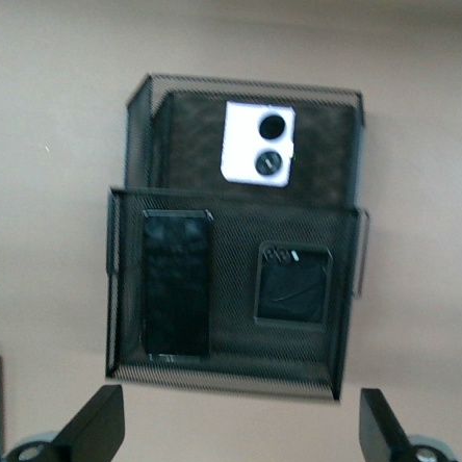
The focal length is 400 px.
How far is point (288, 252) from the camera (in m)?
0.40
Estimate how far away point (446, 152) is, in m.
0.52
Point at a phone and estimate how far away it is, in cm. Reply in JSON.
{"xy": [176, 234], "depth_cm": 40.8}
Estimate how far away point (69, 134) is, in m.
0.54
